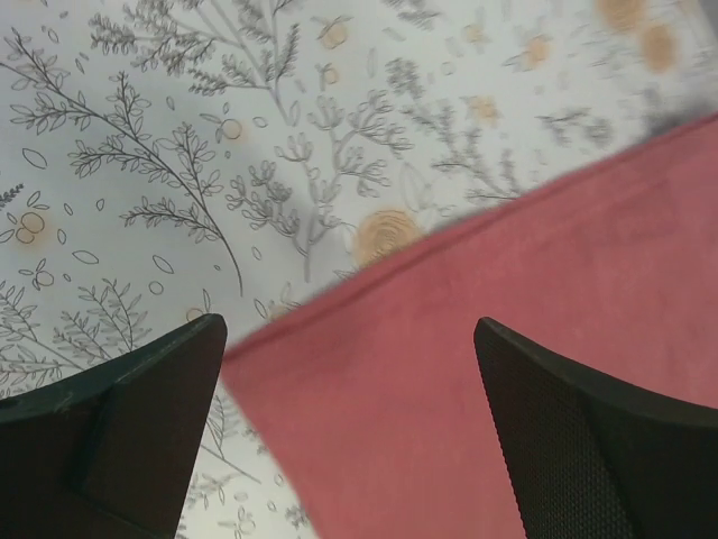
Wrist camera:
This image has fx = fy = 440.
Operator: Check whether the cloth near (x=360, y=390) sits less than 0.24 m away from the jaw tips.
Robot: yes
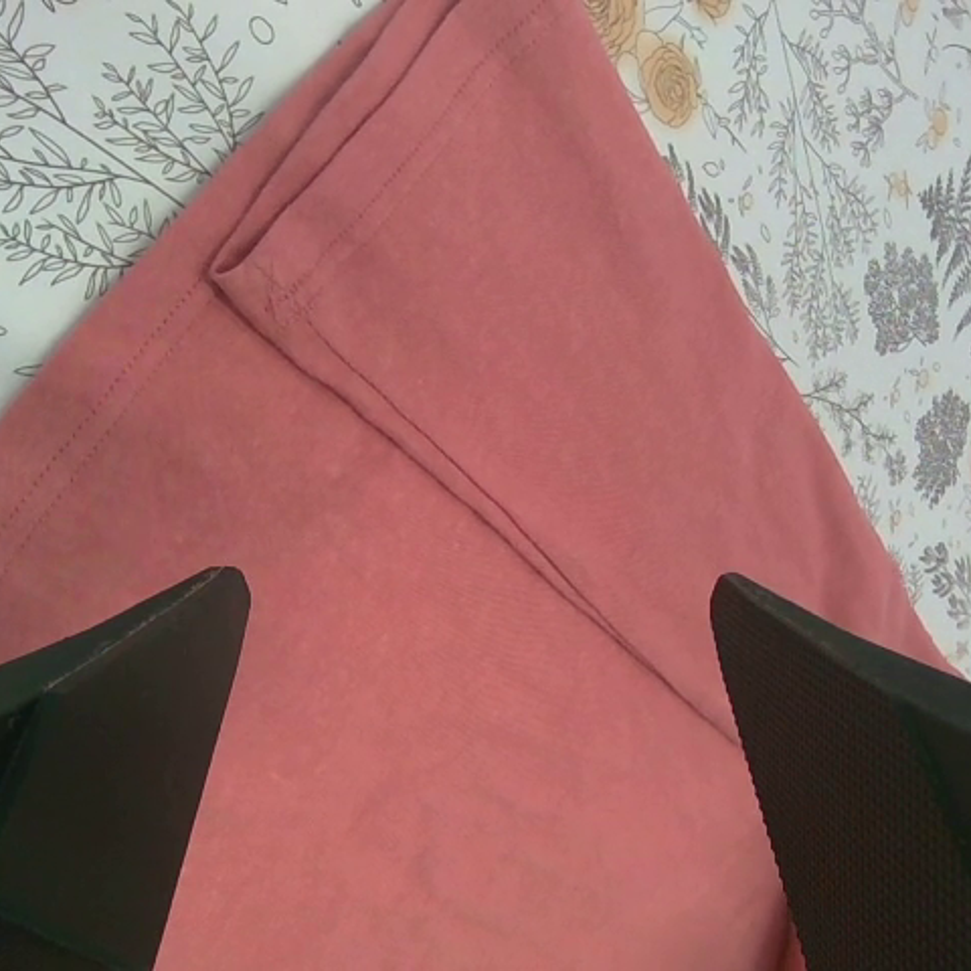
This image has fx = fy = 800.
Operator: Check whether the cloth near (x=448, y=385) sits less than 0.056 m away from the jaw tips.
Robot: no
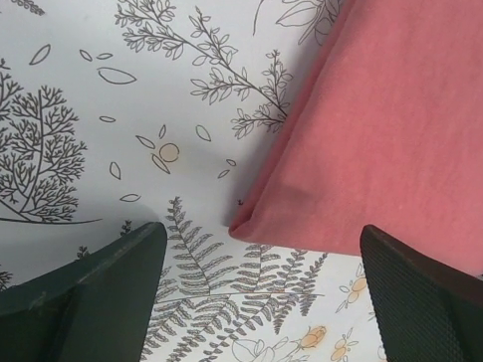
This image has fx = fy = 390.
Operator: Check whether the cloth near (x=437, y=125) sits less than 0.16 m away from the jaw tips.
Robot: yes
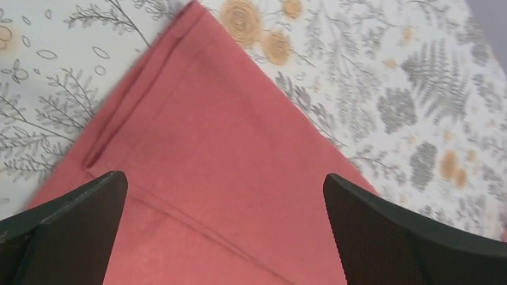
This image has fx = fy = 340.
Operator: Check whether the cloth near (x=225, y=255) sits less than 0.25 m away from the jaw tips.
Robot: yes
